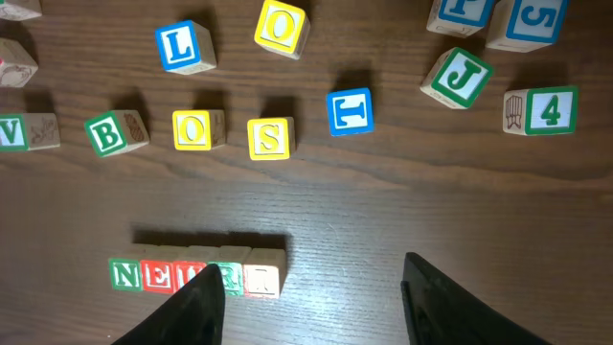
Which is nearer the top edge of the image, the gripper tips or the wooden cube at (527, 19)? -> The wooden cube at (527, 19) is closer to the top edge than the gripper tips.
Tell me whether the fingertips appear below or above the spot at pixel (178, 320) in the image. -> In the image, the fingertips are above the spot at pixel (178, 320).
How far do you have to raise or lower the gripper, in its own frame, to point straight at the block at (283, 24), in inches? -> In the gripper's own frame, the vertical correction needed to align with the block at (283, 24) is 2.9in up.
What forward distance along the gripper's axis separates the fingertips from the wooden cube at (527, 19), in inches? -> In the gripper's forward direction, the gap from the tips to the wooden cube at (527, 19) measures 5.6in.
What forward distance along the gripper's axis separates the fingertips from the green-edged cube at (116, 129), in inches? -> In the gripper's forward direction, the gap from the tips to the green-edged cube at (116, 129) measures 6.3in.
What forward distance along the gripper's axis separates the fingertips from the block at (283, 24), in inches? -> In the gripper's forward direction, the gap from the tips to the block at (283, 24) measures 6.3in.
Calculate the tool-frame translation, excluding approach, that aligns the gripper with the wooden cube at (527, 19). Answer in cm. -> The in-plane displacement from the gripper axis to the wooden cube at (527, 19) amounts to 13.8cm to the right and 7.7cm up.
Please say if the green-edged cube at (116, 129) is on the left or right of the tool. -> Compared with the jaws, the green-edged cube at (116, 129) is off to the left.
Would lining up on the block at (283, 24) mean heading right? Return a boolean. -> false
